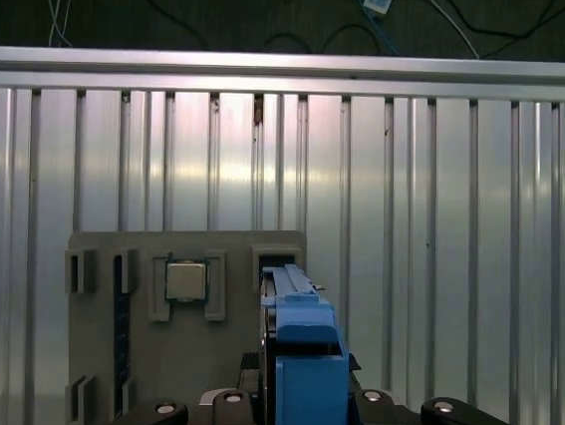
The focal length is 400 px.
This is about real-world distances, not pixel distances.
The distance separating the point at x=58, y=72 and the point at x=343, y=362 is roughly 36 centimetres.
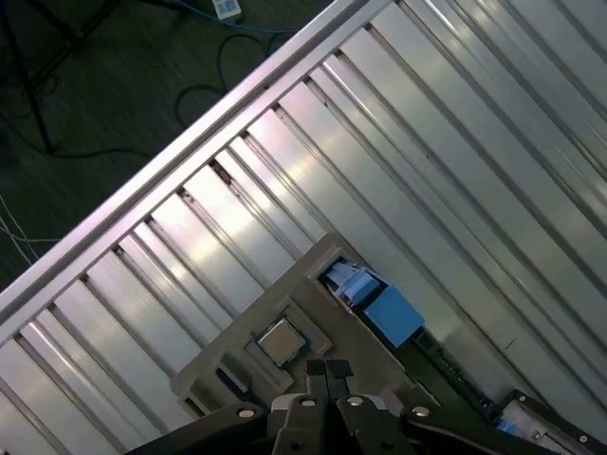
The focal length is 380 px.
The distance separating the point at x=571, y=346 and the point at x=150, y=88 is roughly 123 centimetres.
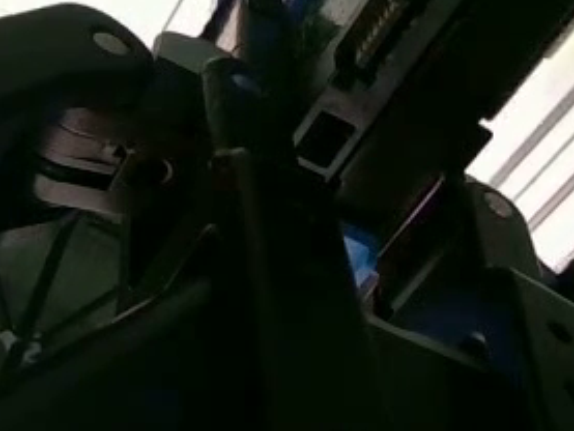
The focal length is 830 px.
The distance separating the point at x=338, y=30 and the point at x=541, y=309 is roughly 5 centimetres.
